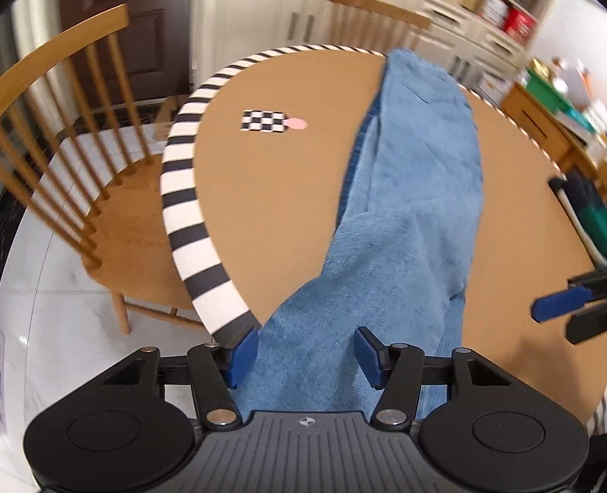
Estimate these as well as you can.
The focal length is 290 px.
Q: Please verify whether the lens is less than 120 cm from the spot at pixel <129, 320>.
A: yes
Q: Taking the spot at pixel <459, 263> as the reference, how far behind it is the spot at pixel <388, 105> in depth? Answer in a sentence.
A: Depth-wise, the spot at pixel <388, 105> exceeds the spot at pixel <459, 263> by 12.3 cm.
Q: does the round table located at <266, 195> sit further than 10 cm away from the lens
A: yes
